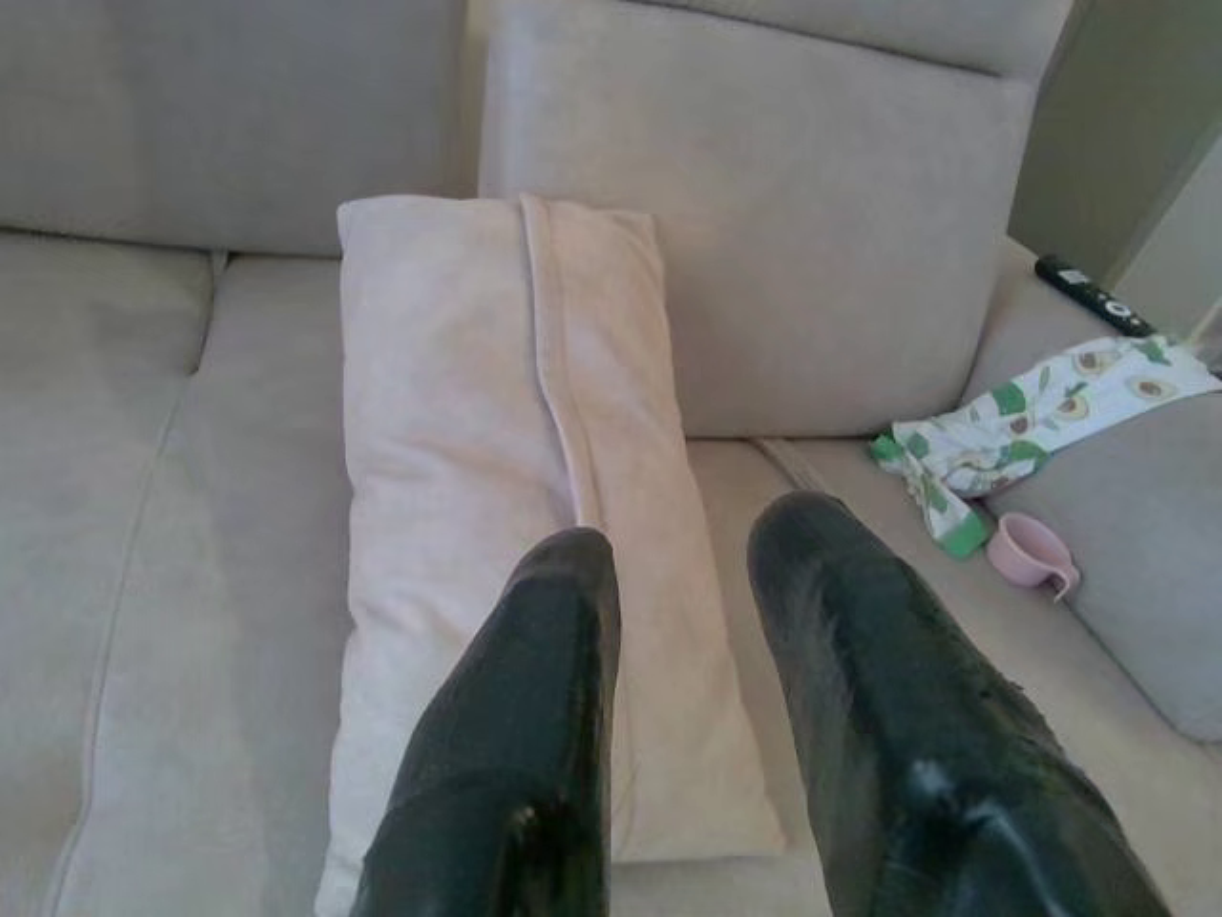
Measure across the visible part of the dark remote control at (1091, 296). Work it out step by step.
Real size ≈ 16.1 cm
Edges: (1039, 260), (1149, 336)
Size in the image = √((1149 − 1039)² + (336 − 260)²) = 134 px
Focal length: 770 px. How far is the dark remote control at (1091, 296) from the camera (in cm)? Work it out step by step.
Distance = focal length × real size / size in the image = 770 × 16.1 / 134 = 92.5 cm
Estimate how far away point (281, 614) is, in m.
0.56
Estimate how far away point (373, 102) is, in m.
0.89
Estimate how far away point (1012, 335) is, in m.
0.91
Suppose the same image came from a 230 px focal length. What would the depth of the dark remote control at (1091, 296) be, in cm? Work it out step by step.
Distance = focal length × real size / size in the image = 230 × 16.1 / 134 = 27.6 cm
